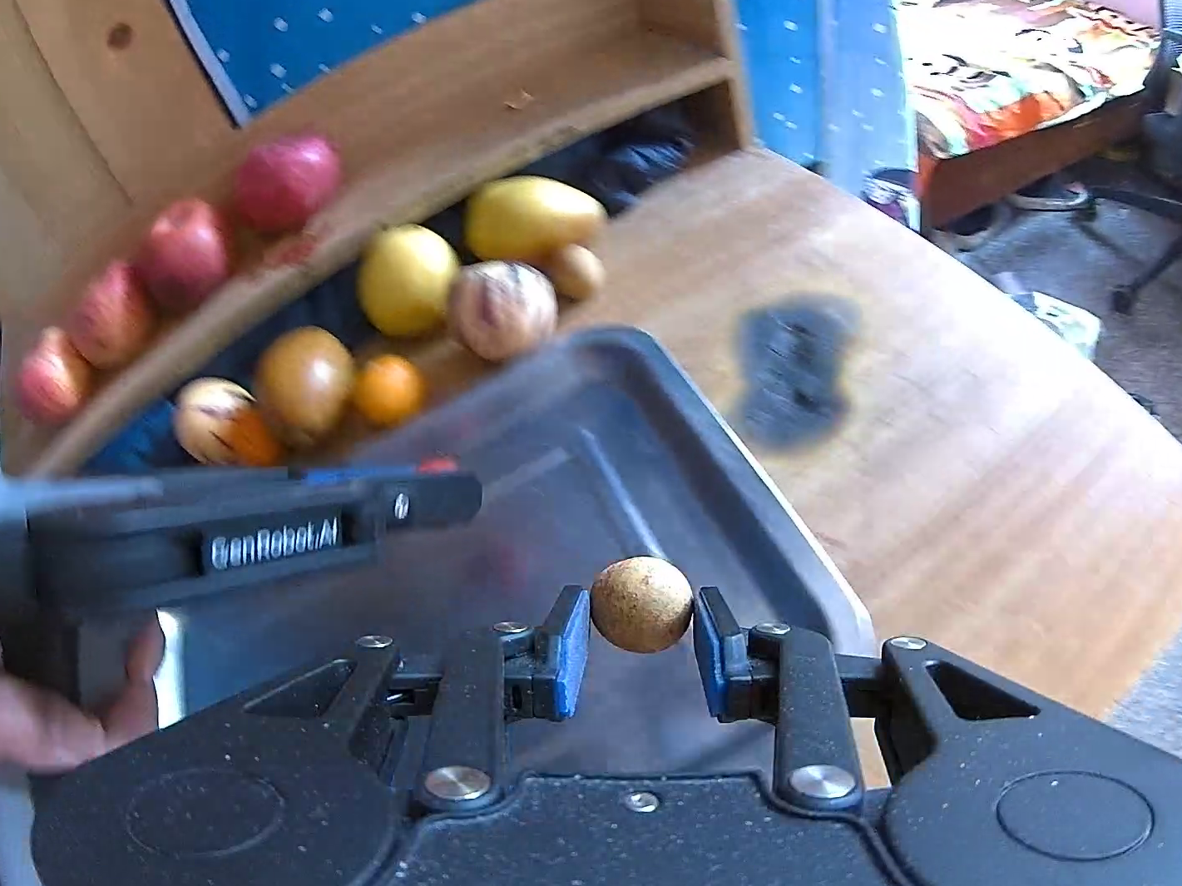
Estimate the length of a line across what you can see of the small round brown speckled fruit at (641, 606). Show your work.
Real size ≈ 2.2 cm
Edges: (641, 556), (641, 653)
Size in the image = 653 − 556 = 97 px
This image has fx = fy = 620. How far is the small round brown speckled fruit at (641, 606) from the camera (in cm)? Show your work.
Distance = focal length × real size / size in the image = 620 × 2.2 / 97 = 14.1 cm
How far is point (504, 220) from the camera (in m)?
0.303
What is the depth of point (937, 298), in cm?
25.9
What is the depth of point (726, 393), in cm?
25.5
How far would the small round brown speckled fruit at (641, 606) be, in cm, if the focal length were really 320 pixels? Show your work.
Distance = focal length × real size / size in the image = 320 × 2.2 / 97 = 7.3 cm
